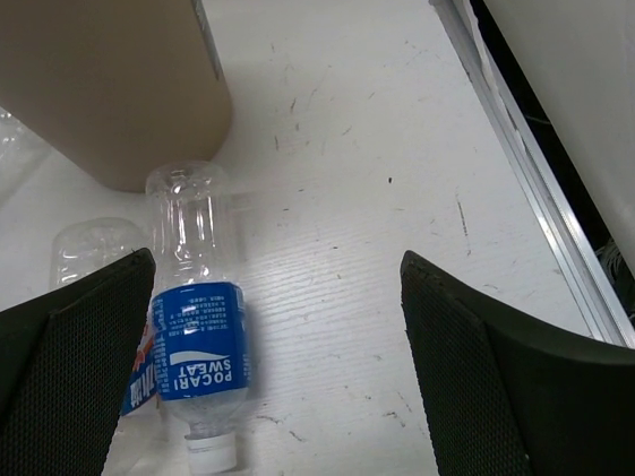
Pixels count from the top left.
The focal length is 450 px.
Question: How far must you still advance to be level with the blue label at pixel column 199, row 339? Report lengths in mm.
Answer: 31mm

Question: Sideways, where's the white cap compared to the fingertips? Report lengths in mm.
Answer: 44mm left

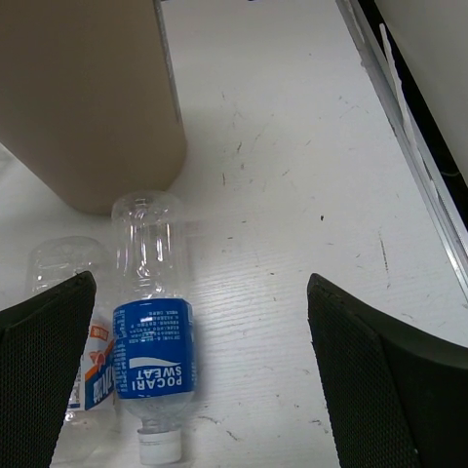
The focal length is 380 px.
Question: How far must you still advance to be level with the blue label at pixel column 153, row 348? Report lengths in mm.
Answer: 31mm

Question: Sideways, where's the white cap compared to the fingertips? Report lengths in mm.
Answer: 33mm left

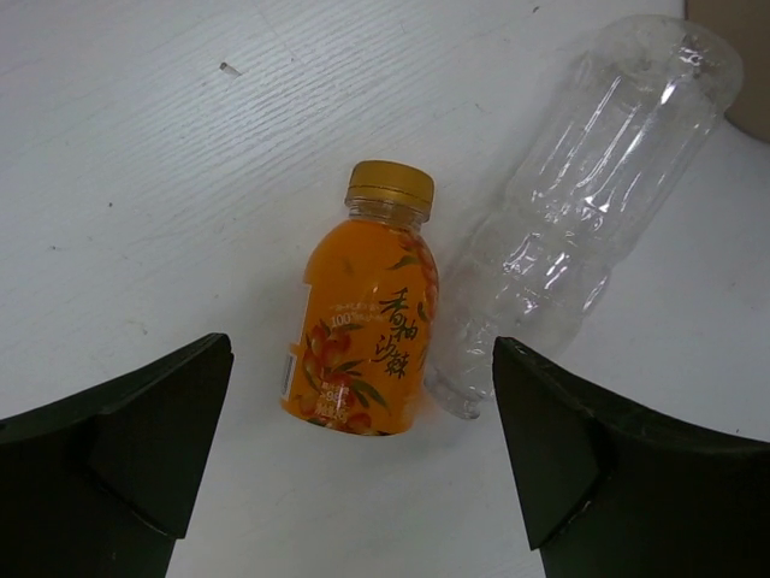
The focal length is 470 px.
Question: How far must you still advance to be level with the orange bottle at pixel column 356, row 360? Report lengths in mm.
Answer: 16mm

